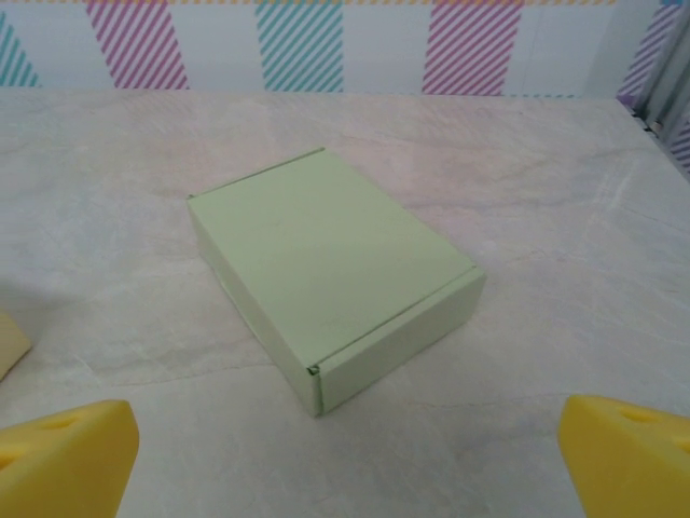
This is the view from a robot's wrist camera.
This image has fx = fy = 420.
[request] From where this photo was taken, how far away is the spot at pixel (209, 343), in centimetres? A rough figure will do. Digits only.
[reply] 23
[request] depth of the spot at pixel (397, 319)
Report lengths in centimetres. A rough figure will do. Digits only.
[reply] 19
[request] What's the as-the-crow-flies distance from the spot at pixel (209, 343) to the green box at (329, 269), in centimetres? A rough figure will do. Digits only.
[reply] 8
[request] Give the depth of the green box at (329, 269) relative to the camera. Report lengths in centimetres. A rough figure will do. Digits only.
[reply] 22
